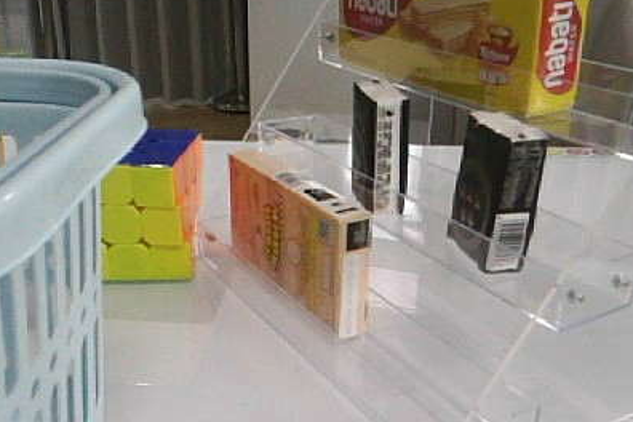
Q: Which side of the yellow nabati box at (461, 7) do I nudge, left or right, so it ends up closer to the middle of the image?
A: right
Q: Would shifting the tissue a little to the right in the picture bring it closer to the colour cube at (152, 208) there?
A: no
